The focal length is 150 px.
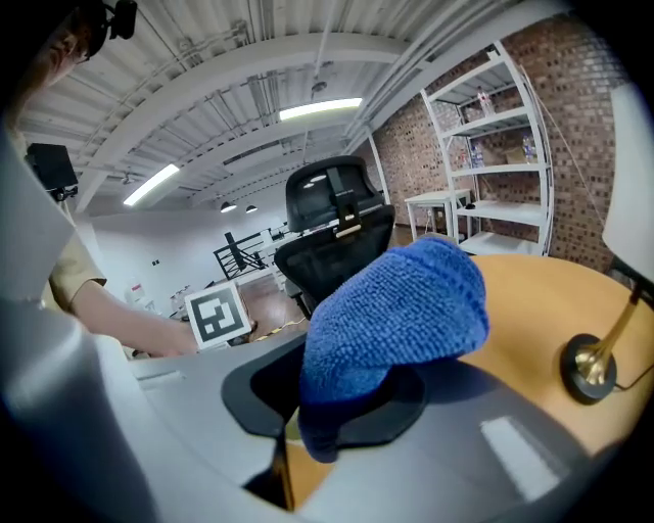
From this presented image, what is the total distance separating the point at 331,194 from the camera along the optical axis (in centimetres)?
44.1

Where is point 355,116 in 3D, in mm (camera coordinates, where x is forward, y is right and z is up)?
(2455, 570, 2807)

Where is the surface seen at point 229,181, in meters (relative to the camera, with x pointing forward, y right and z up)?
(3.696, -2.752, 2.123)

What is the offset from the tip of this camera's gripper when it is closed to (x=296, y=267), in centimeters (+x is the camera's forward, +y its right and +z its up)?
(45.3, -10.3, 1.3)

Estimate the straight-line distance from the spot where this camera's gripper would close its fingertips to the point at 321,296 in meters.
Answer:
0.65

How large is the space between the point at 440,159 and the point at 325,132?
260.2cm

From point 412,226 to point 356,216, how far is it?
7.809 feet

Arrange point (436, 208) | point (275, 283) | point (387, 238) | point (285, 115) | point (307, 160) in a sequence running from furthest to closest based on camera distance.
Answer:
point (307, 160) > point (275, 283) > point (436, 208) > point (285, 115) > point (387, 238)

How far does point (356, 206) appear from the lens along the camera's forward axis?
17.52 inches

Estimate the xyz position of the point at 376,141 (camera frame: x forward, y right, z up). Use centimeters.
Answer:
(289.1, 111.0, 256.3)

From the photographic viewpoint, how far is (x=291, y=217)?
46.7 cm

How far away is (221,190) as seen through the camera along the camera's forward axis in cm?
375.5

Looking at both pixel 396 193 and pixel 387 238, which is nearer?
pixel 387 238

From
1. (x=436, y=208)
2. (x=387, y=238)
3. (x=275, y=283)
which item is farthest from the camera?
(x=275, y=283)

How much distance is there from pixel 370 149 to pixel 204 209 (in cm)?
474.6

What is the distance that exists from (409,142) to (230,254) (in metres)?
4.38

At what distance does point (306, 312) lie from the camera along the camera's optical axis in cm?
99.6

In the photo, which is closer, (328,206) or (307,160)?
(328,206)

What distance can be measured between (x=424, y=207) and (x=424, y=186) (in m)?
0.39

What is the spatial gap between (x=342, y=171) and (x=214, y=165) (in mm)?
3917

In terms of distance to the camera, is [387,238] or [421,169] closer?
[387,238]

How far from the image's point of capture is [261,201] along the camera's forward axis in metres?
4.11

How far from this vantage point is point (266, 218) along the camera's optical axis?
4.13m

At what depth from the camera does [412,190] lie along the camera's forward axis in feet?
8.68

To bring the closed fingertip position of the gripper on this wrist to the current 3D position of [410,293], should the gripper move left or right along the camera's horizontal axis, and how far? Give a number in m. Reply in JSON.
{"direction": "right", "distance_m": 0.038}

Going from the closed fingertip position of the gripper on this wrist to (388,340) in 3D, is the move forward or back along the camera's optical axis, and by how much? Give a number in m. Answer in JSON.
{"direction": "back", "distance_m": 0.055}

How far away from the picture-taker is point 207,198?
3756 millimetres
